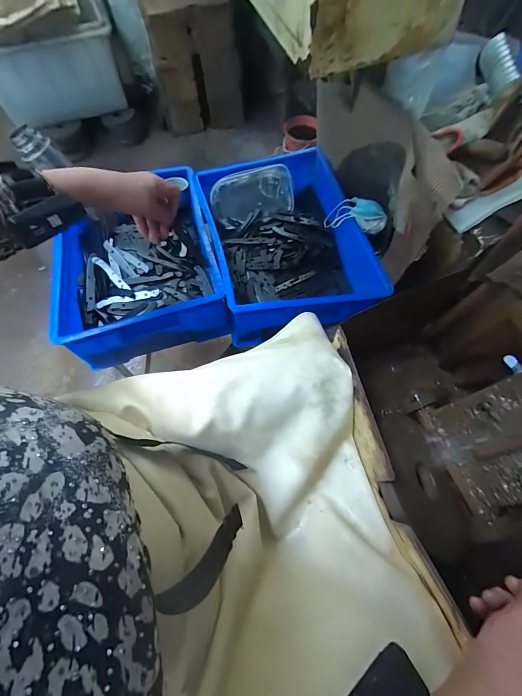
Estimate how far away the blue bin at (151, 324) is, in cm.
66.8
